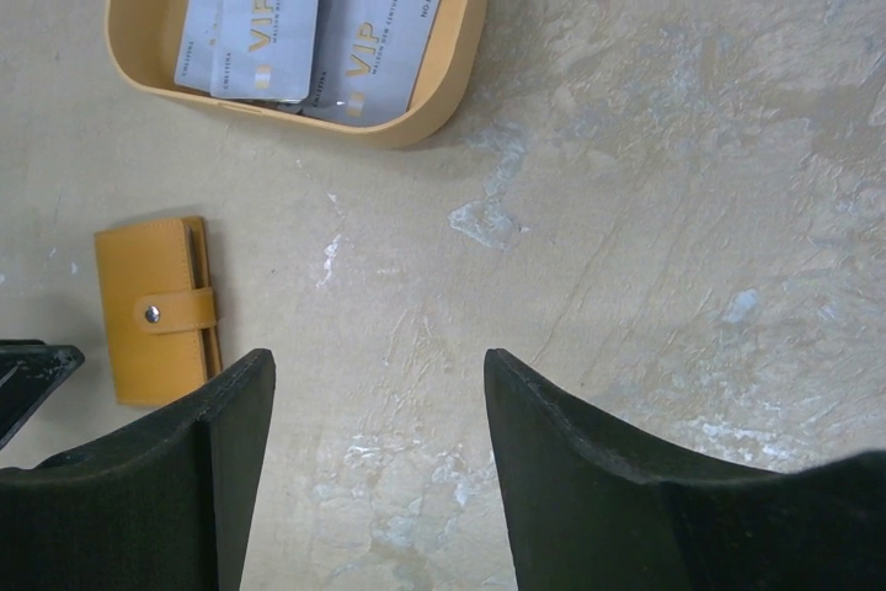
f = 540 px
- sideways alignment to the tan card holder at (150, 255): left: 12.8 centimeters
- fingertips to the tan card holder along approach axis: 12.4 centimeters
